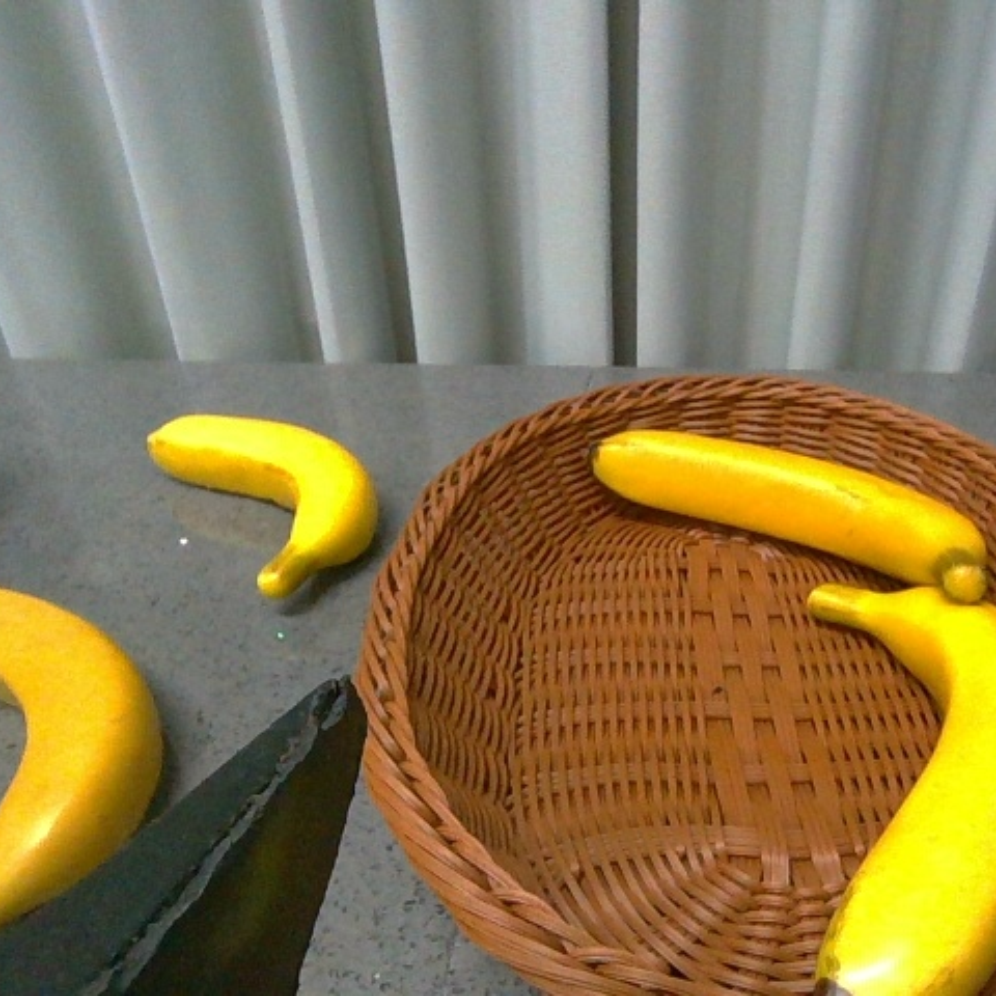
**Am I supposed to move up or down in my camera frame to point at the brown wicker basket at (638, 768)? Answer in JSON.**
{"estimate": "down"}

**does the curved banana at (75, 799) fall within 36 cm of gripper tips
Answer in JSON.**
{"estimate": true}

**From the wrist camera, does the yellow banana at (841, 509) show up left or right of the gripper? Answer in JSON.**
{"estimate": "right"}

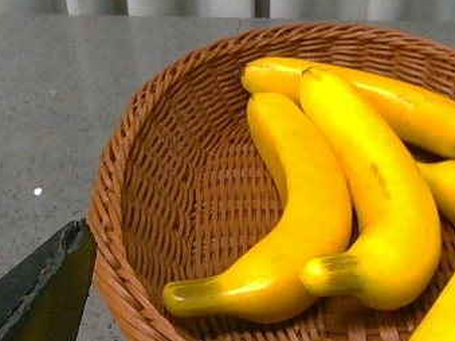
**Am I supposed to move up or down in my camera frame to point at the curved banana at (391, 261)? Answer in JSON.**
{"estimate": "down"}

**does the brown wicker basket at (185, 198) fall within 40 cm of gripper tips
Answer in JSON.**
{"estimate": true}

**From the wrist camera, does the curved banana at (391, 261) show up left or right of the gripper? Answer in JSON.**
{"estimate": "right"}

